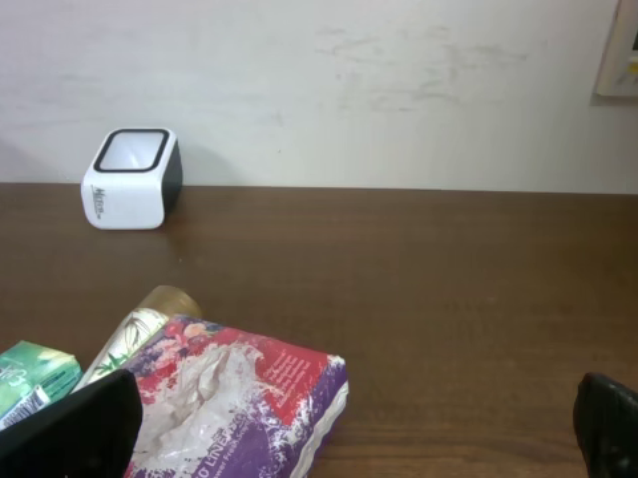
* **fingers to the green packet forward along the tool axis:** 5 in
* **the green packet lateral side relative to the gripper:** Left
